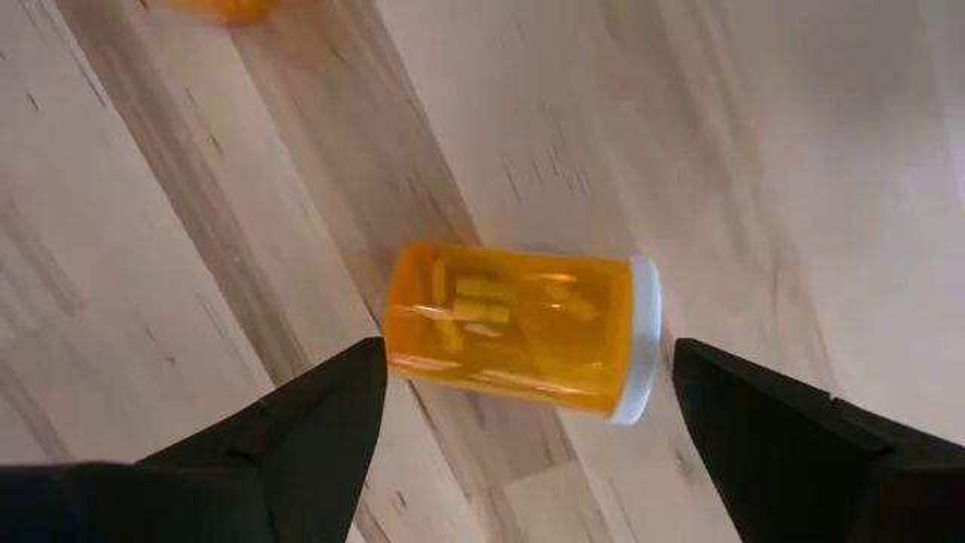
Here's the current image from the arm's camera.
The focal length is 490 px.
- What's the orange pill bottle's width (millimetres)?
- 39 millimeters
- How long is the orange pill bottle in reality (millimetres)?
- 74 millimeters
